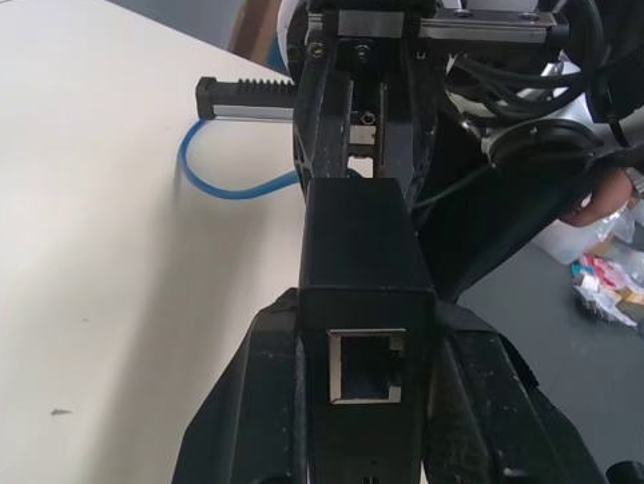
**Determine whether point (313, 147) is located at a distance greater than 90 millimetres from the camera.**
Yes

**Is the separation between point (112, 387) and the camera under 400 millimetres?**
Yes

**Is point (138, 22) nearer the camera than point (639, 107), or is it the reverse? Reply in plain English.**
Between point (138, 22) and point (639, 107), the one closer to the camera is point (639, 107).

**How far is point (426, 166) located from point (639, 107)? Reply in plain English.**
The 3D distance between point (426, 166) and point (639, 107) comes to 205 millimetres.

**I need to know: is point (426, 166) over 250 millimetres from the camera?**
No

